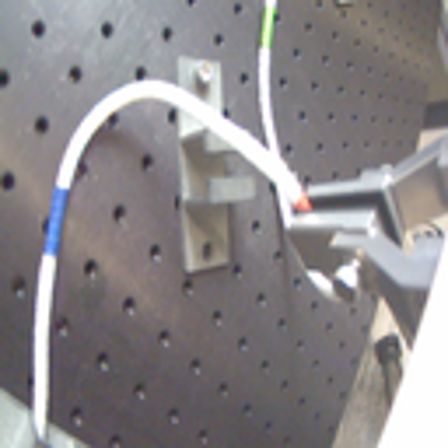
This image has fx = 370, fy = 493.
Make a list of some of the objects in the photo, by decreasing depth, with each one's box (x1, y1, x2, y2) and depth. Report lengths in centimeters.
1. black perforated board: [0, 0, 438, 448]; 18.2 cm
2. metal bracket: [178, 56, 256, 273]; 17.4 cm

